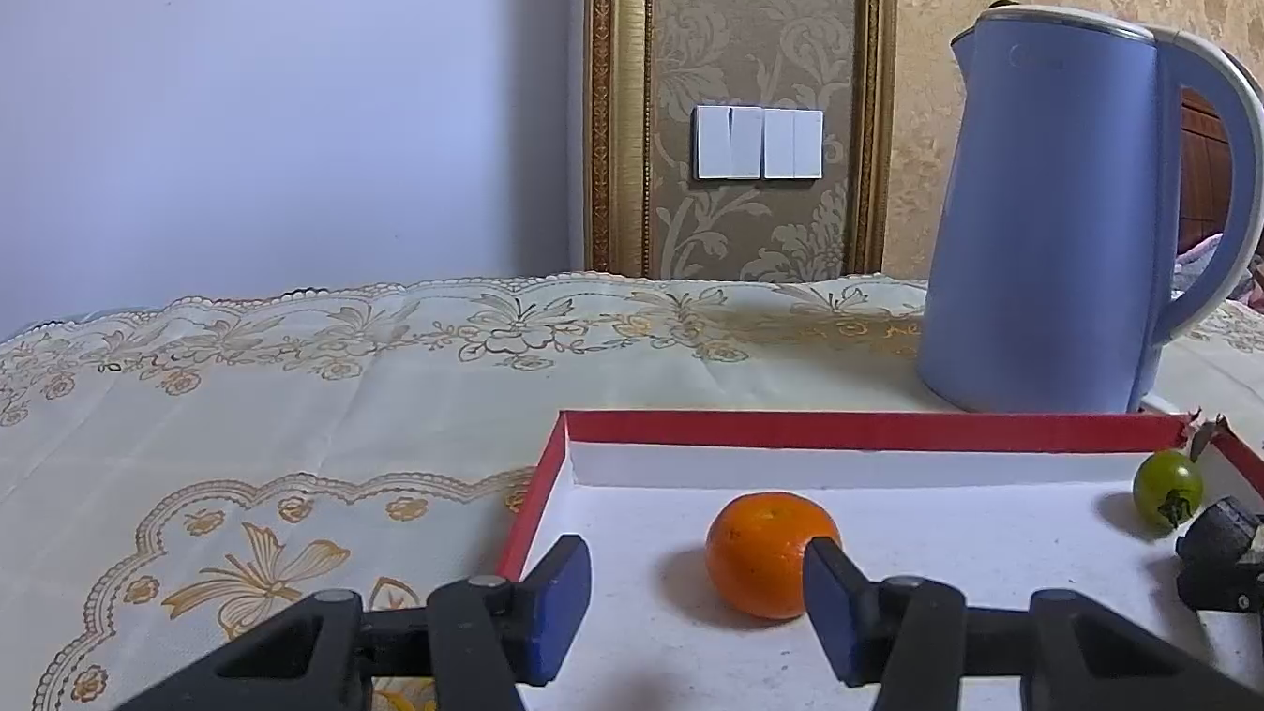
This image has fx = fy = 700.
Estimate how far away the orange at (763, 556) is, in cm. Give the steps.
True size ~ 4.3 cm
Endpoints: (734, 610), (797, 495)
Size in the image = sqrt((797 - 734)**2 + (610 - 495)**2) = 131 px
Depth = focal length * true size / size in the image = 700 * 4.3 / 131 = 23.0 cm
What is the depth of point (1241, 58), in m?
1.241
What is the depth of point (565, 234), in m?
0.886
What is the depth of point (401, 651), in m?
0.090
